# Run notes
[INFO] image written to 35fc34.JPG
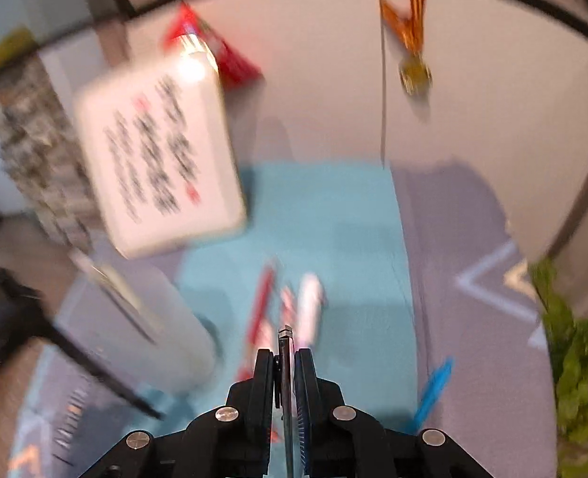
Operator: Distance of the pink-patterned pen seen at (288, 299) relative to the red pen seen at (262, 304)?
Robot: 2.6 cm
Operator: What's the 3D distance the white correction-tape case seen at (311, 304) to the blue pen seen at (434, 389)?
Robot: 13.1 cm
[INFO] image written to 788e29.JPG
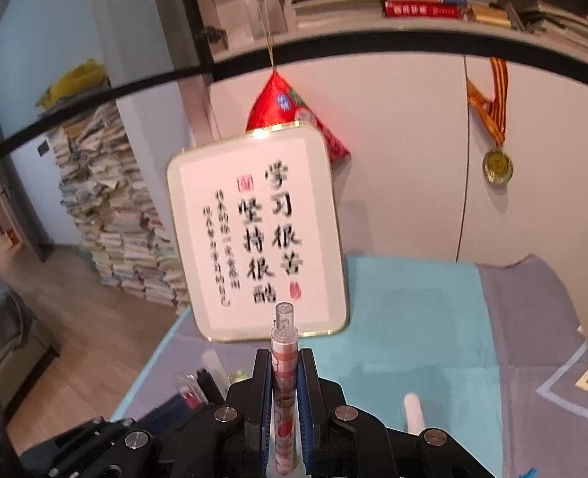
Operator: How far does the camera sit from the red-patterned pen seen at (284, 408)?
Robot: 10.5 cm
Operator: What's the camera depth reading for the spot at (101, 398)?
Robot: 82.7 cm
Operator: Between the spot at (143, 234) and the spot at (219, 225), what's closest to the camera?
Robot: the spot at (219, 225)
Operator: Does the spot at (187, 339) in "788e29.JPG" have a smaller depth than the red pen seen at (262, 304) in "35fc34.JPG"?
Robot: no
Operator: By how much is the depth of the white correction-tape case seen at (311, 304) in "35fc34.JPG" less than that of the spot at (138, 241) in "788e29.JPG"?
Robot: 82.0 cm
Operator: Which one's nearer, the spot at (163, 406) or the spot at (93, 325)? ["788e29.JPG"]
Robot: the spot at (163, 406)
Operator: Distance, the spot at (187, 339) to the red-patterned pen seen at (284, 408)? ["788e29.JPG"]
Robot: 29.4 cm
